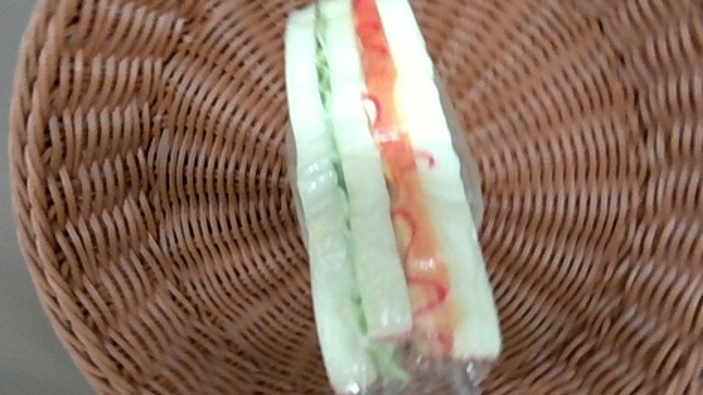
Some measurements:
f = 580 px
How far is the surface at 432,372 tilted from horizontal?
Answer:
10°
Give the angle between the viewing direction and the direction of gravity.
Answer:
12°
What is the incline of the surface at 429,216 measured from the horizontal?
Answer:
43°
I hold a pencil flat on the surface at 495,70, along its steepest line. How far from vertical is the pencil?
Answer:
87°
